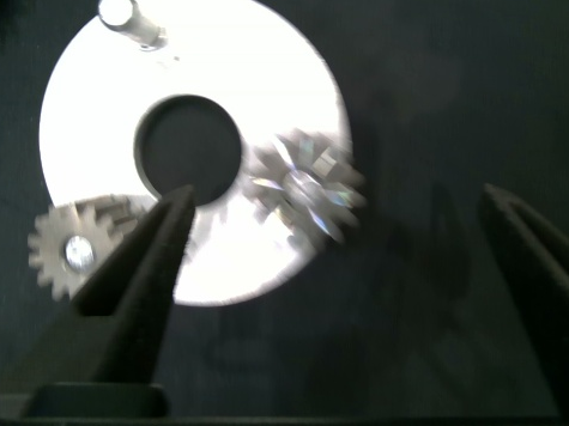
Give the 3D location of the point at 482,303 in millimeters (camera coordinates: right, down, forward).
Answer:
(93, 42, 178)

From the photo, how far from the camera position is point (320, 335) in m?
0.188

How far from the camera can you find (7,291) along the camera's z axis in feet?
0.659

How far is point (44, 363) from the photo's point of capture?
0.070 m

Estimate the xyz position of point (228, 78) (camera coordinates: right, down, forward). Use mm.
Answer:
(-24, -57, 165)

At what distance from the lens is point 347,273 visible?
182 millimetres

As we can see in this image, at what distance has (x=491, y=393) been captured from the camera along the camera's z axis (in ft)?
0.604

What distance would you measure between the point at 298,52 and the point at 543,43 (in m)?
0.103

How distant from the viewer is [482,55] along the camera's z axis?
161mm

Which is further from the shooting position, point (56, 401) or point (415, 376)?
point (415, 376)

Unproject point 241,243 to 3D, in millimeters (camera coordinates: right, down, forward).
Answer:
(-19, 14, 177)

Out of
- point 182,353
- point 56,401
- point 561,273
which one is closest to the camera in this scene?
point 56,401

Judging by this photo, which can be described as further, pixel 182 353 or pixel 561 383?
pixel 182 353

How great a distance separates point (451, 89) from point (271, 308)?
12.9 cm

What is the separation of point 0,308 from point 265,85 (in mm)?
175

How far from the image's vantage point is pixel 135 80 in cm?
16.8

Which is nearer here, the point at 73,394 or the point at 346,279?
the point at 73,394

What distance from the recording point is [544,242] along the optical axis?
9.6 centimetres

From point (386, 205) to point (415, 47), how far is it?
0.069 meters

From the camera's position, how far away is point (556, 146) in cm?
16.3

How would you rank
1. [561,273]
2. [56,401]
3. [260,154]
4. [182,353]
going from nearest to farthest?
1. [56,401]
2. [561,273]
3. [260,154]
4. [182,353]

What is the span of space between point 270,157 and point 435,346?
119 millimetres

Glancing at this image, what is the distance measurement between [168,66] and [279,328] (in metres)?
0.129
